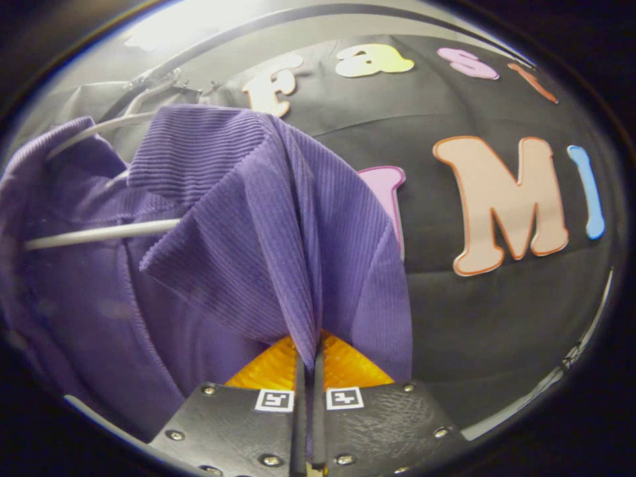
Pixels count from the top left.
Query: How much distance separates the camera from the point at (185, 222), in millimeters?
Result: I'd say 101mm.
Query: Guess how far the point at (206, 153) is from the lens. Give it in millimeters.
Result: Somewhere near 113mm.
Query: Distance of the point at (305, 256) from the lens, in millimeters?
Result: 114mm or so.
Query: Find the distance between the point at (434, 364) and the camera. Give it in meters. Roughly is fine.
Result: The camera is 0.35m from the point at (434, 364).
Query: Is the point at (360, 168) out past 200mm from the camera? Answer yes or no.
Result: Yes.
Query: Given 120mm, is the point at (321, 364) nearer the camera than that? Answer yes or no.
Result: Yes.
